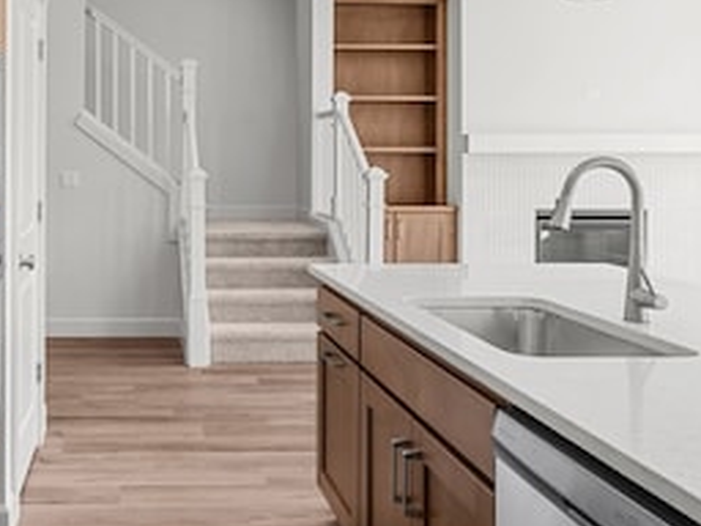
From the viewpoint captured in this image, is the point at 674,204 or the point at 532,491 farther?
the point at 674,204

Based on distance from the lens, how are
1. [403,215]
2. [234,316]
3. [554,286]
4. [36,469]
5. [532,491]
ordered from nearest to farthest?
[532,491], [554,286], [36,469], [234,316], [403,215]

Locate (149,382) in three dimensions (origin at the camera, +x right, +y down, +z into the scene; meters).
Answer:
(-1.10, 0.66, 5.50)

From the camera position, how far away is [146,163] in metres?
6.66

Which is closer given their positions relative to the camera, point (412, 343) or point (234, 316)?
point (412, 343)

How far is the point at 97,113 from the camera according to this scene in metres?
6.80

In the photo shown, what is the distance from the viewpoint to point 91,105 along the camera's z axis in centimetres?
685

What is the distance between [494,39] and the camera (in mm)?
7930

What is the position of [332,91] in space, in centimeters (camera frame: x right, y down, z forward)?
(-14, -129, 764)

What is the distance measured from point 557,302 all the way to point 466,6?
558 centimetres

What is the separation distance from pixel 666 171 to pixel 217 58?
3535 mm

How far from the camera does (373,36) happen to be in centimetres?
819

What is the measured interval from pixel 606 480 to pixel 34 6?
3.21 metres

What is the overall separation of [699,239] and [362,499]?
6.12m

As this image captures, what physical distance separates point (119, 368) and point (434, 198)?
346cm

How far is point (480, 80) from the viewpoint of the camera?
7.91 meters

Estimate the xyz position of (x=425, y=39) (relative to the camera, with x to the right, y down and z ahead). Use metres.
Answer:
(0.59, -1.82, 8.34)

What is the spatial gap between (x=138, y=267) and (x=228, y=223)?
3.53 ft

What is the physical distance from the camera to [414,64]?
27.4 ft

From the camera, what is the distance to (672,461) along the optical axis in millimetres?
1348

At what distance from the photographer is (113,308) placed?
6786 millimetres

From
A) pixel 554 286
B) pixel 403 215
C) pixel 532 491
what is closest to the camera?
pixel 532 491

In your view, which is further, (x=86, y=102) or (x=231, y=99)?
(x=231, y=99)
